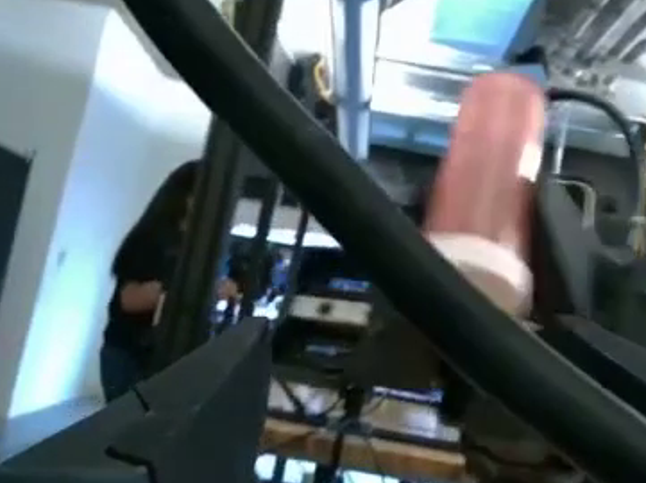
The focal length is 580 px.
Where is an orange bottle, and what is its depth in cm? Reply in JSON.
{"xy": [476, 219], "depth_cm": 13.1}
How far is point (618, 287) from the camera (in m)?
0.173
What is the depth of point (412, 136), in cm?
519.3
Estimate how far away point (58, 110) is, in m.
3.770
